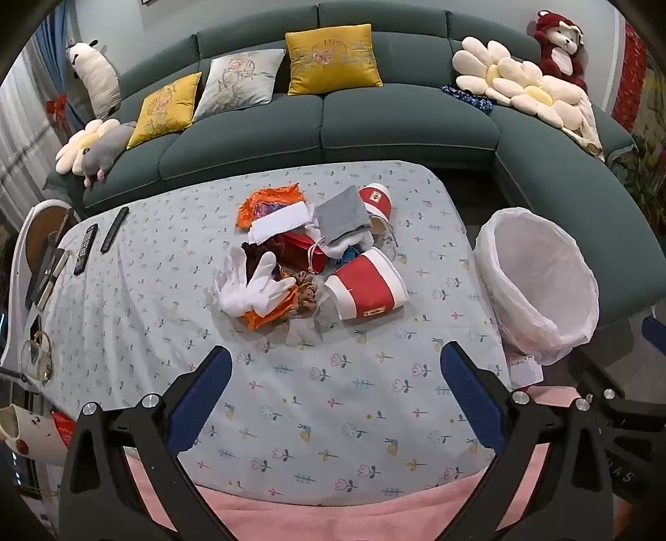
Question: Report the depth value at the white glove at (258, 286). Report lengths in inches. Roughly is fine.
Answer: 13 inches or so.

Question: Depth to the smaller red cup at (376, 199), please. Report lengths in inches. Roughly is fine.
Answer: Depth: 15 inches.

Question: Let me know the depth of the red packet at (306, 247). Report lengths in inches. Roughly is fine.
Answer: Close to 14 inches.

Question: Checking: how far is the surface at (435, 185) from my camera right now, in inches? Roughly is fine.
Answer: It's 18 inches away.

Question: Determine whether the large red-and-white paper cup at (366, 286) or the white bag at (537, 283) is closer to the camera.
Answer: The large red-and-white paper cup is nearer.

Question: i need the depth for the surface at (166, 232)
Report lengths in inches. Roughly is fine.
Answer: Estimated at 18 inches.

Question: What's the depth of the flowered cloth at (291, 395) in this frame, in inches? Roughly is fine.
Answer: The flowered cloth at (291, 395) sits about 11 inches away.

